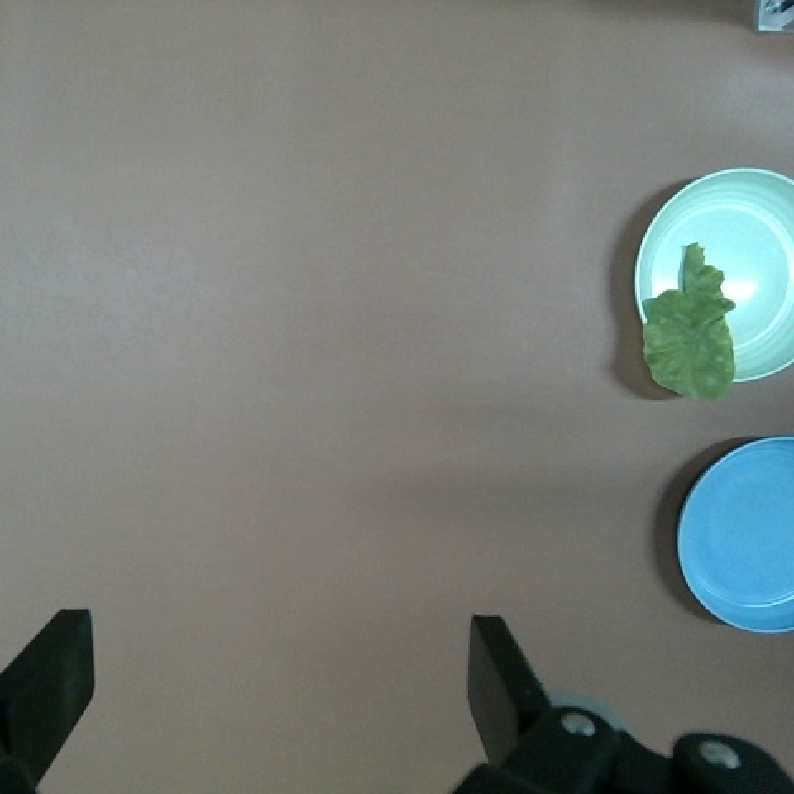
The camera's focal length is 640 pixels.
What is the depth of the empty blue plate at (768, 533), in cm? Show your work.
Physical span ≈ 19.7 cm
Edge pixels: (760, 439), (760, 632)
Span in pixels = 632 - 439 = 193 px
Distance = focal length · physical span / span in pixels = 640 · 19.7 / 193 = 65.3 cm
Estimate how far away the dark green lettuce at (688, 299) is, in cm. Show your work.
Physical span ≈ 14.8 cm
Edge pixels: (688, 243), (688, 396)
Span in pixels = 396 - 243 = 153 px
Distance = focal length · physical span / span in pixels = 640 · 14.8 / 153 = 61.9 cm
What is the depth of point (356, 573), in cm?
64.2
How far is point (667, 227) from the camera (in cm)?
60.5
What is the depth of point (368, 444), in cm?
62.9
